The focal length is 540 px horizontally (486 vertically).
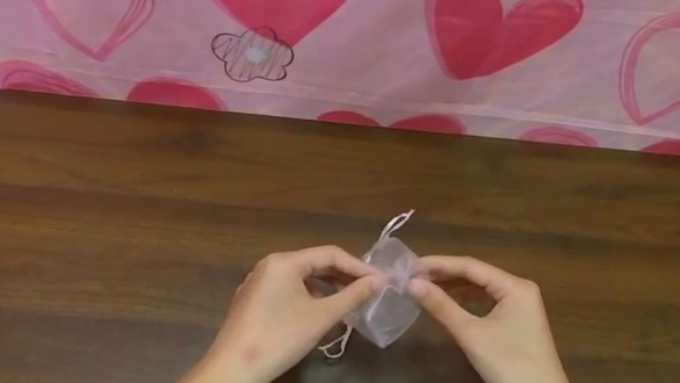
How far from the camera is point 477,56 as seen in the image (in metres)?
0.540

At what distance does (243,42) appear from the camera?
0.567 m

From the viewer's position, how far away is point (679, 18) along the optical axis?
495 mm

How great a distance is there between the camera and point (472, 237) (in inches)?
22.15

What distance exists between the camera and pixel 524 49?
0.534m

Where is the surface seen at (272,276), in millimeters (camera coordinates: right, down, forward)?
(-43, 60, 359)

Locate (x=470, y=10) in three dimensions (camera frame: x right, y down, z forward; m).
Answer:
(0.123, -0.190, 0.487)

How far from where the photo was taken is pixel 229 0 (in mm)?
521

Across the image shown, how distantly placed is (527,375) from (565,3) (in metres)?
0.373

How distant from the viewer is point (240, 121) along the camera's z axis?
2.161 ft

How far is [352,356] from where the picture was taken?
47.3cm

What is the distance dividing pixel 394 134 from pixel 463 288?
0.968 feet

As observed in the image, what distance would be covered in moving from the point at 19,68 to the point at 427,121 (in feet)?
1.565

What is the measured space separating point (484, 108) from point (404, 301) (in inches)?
12.85

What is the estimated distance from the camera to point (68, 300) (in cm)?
48.6

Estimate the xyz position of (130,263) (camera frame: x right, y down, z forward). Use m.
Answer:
(-0.192, 0.073, 0.519)

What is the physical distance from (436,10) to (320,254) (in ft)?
0.946

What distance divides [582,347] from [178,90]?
1.718ft
